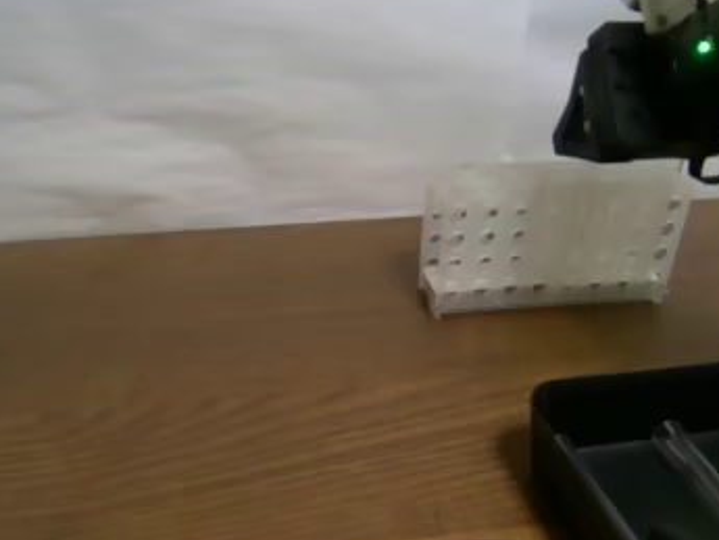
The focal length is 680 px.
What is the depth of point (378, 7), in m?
0.559
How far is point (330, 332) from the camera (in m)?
0.478
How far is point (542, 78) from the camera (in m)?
0.603
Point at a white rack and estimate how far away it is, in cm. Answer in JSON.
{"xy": [551, 232], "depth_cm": 47.6}
